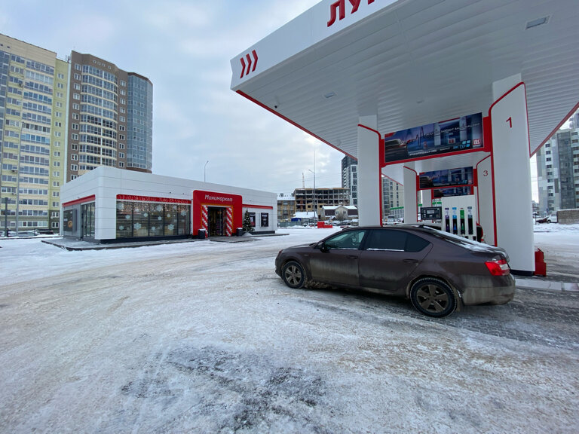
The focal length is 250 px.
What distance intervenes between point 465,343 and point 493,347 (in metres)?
0.29

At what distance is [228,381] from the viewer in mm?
2400

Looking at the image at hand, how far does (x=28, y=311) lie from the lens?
14.5 feet

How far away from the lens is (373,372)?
2523 millimetres

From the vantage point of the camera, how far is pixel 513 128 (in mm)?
6742

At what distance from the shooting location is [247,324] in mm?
3682

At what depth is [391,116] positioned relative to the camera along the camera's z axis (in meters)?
10.1

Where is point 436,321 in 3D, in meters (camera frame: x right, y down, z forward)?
(2.20, 1.56, 3.80)

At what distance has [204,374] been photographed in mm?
2500

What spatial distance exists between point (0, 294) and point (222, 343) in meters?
5.92

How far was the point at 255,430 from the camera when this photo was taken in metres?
1.81

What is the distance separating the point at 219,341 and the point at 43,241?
25968 millimetres

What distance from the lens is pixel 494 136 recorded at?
7.09 metres

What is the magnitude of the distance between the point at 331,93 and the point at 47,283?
969 centimetres

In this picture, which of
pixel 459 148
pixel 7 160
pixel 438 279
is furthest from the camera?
pixel 7 160

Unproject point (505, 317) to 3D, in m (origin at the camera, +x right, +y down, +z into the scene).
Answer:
(3.38, 1.58, 3.98)

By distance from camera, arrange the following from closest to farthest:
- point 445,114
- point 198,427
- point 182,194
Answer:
point 198,427 → point 445,114 → point 182,194

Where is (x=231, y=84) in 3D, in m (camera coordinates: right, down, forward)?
(-1.83, -4.21, 8.05)

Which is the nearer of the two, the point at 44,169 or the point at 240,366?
the point at 240,366

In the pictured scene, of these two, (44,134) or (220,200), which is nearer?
(220,200)

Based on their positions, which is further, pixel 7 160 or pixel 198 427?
pixel 7 160

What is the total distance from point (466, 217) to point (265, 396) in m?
10.0

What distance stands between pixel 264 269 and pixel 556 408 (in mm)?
6574
